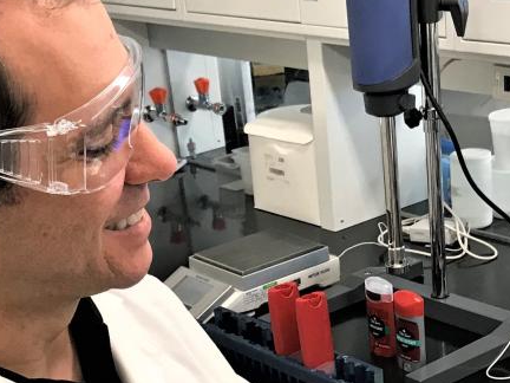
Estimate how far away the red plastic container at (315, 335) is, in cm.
181.0
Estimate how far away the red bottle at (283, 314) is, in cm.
188.8
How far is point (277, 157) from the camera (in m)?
2.648
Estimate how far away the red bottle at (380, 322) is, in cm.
186.8
